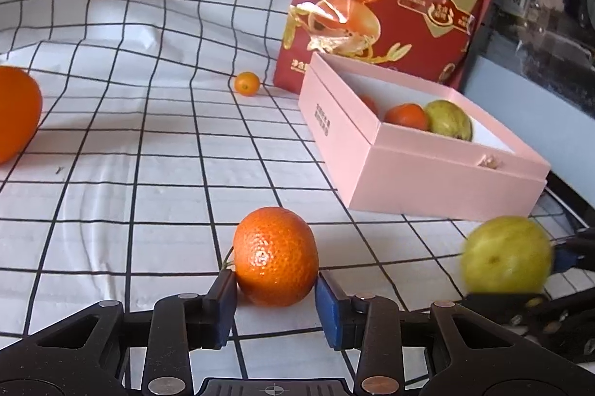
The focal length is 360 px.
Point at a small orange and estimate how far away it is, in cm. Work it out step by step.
Pixel: (275, 250)
Edge pixels: (276, 206), (276, 306)
Size in pixels = 306 - 206 = 100 px
Real size ≈ 4.1 cm
Depth = focal length · real size / size in pixels = 360 · 4.1 / 100 = 14.8 cm
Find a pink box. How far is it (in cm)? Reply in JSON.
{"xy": [383, 168], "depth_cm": 23.7}
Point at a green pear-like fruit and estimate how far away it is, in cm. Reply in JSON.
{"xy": [509, 253], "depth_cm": 16.1}
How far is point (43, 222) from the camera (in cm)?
17.9
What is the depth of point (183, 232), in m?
0.201
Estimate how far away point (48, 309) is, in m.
0.136
